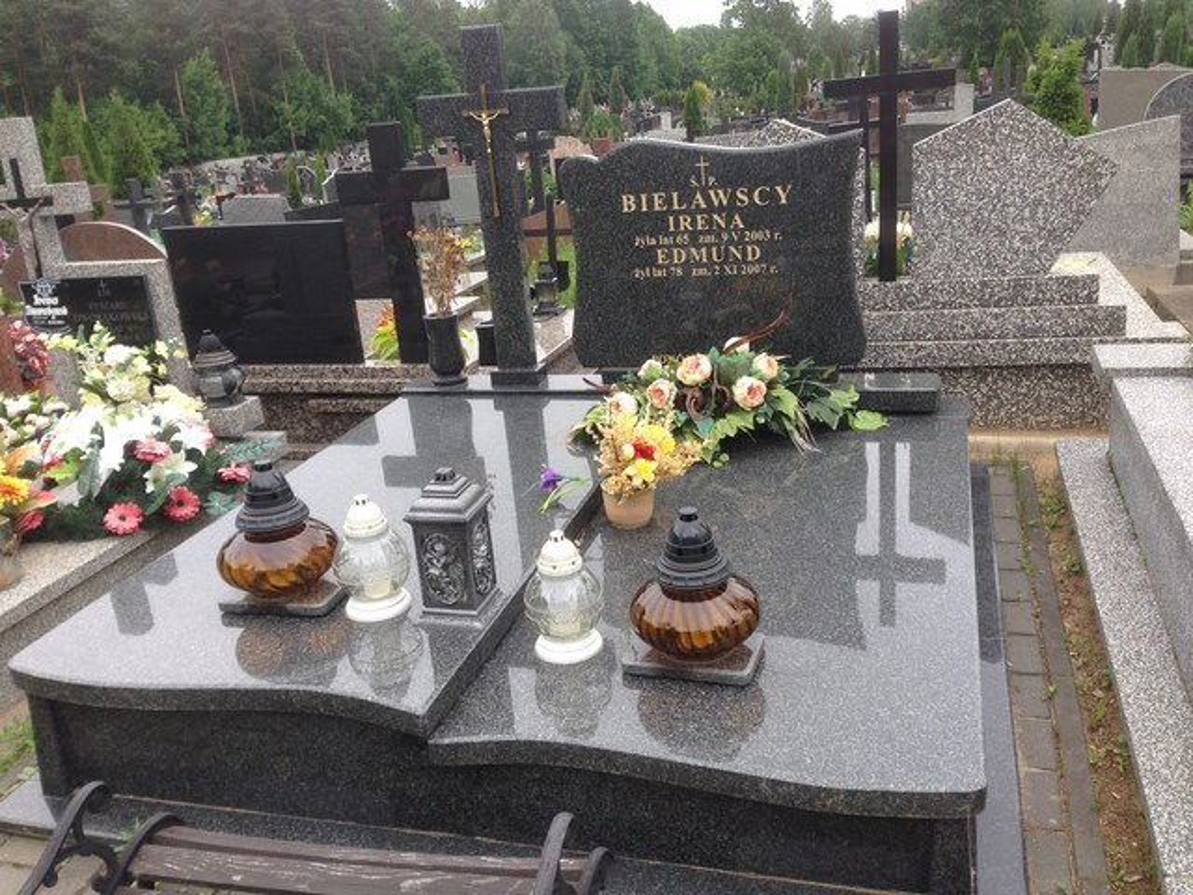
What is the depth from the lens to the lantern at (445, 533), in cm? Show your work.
Opposite edges: (445, 467), (455, 615)
True size across the view ~ 30.1 cm
Size in the image = sqrt((455 - 445)**2 + (615 - 467)**2) = 148 px
Focal length ~ 1140 px
Depth = focal length * true size / size in the image = 1140 * 30.1 / 148 = 231.9 cm
